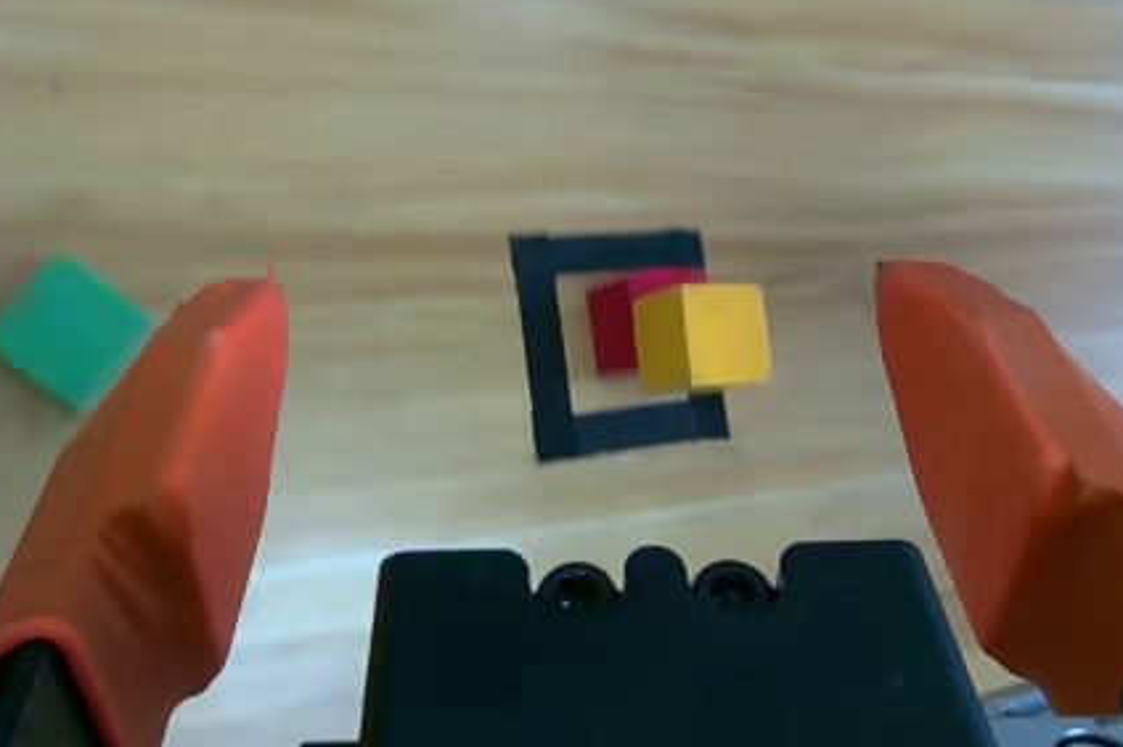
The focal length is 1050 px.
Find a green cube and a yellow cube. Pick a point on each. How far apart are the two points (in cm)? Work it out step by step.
Green cube: pixel (72, 332), depth ≈ 35.9 cm
Yellow cube: pixel (700, 335), depth ≈ 41.2 cm
Difference in the image plane ≈ 22.6 cm
Depth difference = 41.2 − 35.9 = 5.3 cm
Straight-line distance = √(difference in the image plane² + depth difference²) = √(22.6² + 5.3²) = 23.2 cm
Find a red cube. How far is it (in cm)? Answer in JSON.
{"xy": [613, 300], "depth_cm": 46.6}
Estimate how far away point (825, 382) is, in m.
0.525
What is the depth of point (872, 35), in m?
0.591
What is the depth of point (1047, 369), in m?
0.106
